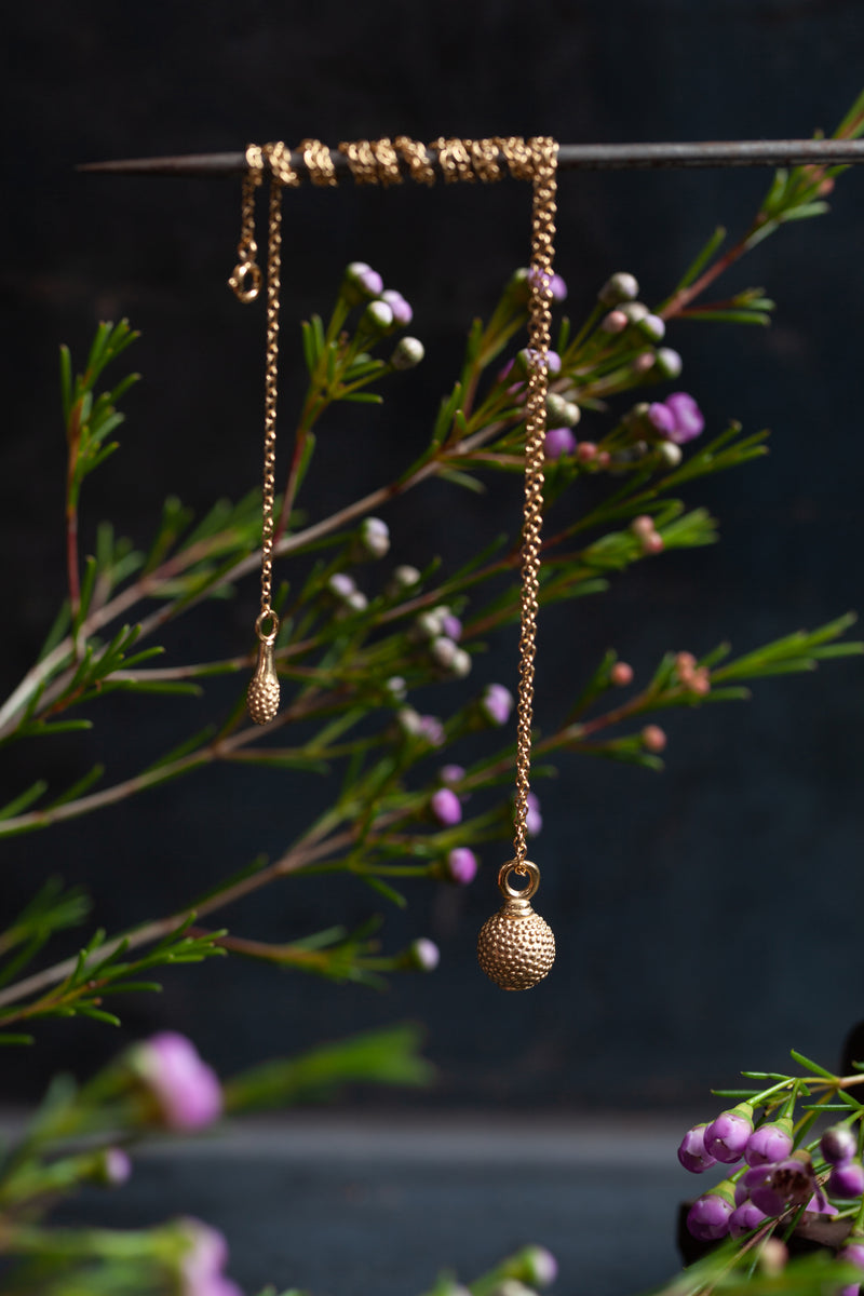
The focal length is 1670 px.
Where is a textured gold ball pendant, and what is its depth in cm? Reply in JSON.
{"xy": [515, 935], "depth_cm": 23.9}
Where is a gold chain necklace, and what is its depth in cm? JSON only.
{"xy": [383, 167], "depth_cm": 23.0}
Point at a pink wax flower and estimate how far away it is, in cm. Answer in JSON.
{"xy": [177, 1081], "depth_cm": 13.8}
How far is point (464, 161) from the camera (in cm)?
23.0
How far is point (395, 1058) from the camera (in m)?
0.138
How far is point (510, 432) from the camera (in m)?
0.253
